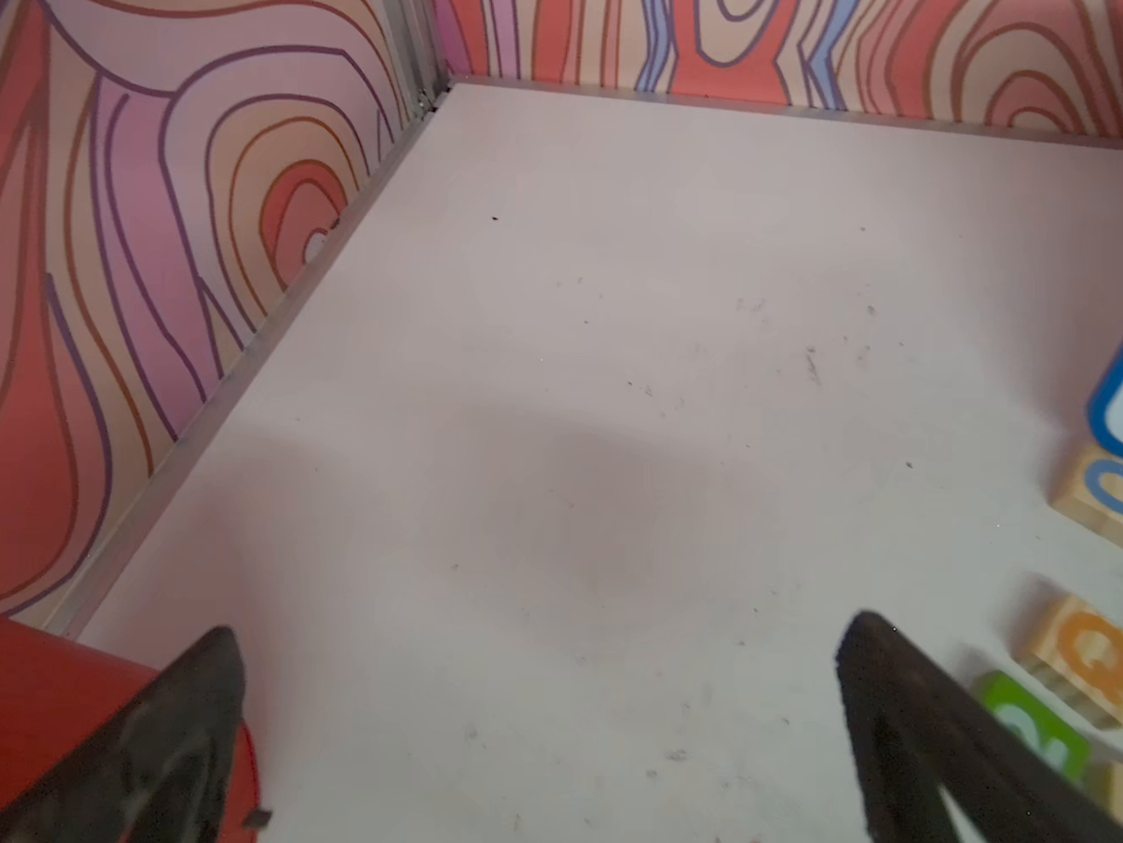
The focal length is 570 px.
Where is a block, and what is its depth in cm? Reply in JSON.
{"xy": [1087, 659], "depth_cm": 20.7}
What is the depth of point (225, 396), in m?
0.404
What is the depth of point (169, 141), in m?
0.343
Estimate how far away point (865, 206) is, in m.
0.364
